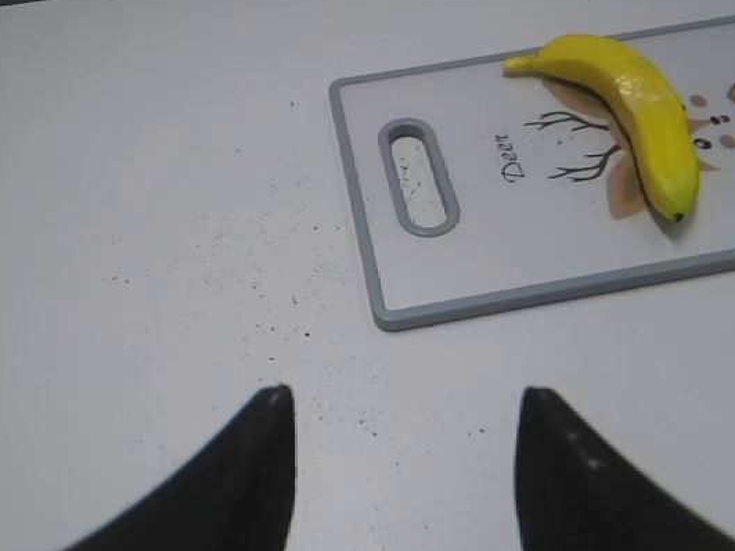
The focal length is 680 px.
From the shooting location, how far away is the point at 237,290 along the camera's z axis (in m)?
0.417

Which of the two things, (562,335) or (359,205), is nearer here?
(562,335)

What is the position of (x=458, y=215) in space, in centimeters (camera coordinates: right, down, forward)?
(5.8, -3.9, 43.1)

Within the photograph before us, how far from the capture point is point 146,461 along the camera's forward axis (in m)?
0.358

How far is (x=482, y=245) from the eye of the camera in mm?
416

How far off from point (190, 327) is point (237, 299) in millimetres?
31

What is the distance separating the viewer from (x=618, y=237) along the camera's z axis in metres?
0.409

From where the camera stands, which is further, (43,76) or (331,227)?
(43,76)

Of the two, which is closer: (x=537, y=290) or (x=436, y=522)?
(x=436, y=522)

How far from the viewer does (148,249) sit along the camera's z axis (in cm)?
44.2

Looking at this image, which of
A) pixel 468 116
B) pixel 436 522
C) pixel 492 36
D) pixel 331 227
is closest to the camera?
pixel 436 522

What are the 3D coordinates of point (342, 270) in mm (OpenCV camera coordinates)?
(-15, -3, 419)

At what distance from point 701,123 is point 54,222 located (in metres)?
0.440

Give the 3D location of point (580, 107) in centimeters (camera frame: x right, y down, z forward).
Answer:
(15.2, -12.0, 47.8)

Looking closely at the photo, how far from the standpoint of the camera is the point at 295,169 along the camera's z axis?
474mm

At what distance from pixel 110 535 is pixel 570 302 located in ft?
1.145

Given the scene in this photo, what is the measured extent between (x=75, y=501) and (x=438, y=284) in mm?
221

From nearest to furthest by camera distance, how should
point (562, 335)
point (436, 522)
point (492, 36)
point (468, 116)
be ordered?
point (436, 522)
point (562, 335)
point (468, 116)
point (492, 36)

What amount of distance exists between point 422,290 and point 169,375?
0.151m

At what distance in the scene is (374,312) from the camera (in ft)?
1.296

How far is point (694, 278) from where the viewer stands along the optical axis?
39.5 cm

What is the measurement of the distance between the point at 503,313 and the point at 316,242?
12.6 centimetres

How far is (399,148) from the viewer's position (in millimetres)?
475
